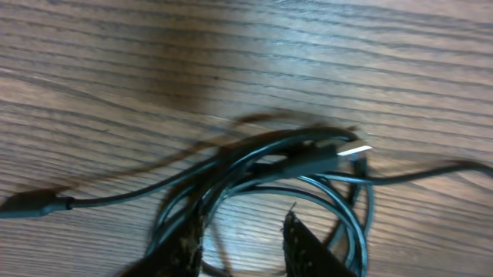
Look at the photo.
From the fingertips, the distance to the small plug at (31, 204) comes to 11 cm.
